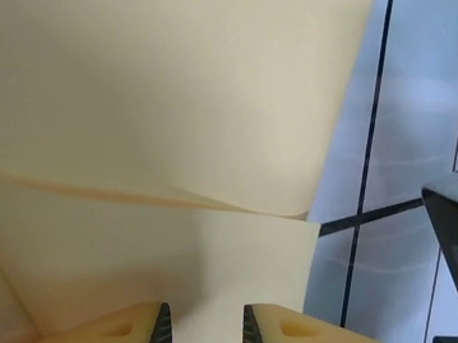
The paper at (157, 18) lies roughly 2.2in from the fingertips.
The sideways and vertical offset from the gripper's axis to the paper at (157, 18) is 0.3in left and 2.1in up.
